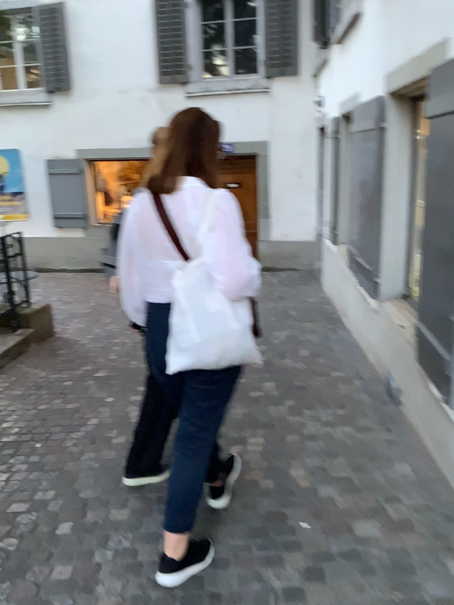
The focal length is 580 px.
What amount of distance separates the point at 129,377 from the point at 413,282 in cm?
227

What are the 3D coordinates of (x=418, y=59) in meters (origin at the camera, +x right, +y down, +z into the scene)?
(1.03, -1.31, 3.09)

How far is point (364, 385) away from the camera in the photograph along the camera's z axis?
162 inches

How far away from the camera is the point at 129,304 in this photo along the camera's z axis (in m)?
2.11

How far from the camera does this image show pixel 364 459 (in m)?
2.98

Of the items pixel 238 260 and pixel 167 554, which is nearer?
pixel 238 260

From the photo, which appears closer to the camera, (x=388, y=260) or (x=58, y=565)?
(x=58, y=565)

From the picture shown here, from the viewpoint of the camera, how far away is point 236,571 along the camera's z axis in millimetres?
2190

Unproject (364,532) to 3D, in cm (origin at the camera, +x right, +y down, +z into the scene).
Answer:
(55, 93, 234)

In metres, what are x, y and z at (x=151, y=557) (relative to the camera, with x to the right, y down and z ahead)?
(-0.30, 1.02, 2.33)

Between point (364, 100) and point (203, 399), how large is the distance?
332 centimetres

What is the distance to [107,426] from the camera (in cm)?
368

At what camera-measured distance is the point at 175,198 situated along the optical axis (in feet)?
6.18

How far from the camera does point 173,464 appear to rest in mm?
2117

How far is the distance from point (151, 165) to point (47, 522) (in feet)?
5.54

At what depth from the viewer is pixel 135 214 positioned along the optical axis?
2.01 metres

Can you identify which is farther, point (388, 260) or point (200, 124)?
point (388, 260)

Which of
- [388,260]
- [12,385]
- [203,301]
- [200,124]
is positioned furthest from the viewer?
[12,385]

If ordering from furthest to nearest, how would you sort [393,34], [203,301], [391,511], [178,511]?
[393,34] → [391,511] → [178,511] → [203,301]

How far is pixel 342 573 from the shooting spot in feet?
6.93

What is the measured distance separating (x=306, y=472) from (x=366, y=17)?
11.4 ft

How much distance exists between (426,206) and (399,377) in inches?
50.8

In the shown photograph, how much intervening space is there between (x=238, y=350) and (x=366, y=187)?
306 cm
